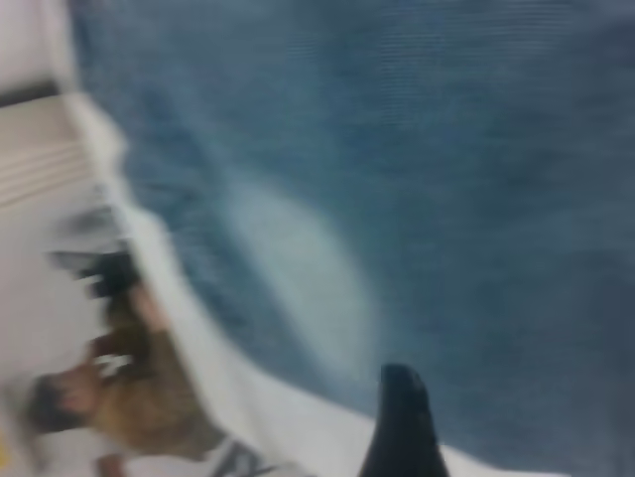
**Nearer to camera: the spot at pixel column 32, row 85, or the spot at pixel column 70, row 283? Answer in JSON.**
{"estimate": "spot at pixel column 32, row 85"}

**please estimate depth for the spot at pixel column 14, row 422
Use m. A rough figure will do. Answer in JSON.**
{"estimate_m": 2.5}

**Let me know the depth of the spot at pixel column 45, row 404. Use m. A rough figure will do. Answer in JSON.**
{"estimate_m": 2.3}

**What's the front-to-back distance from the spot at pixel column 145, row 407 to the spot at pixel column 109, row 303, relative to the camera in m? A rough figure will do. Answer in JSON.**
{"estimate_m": 0.4}

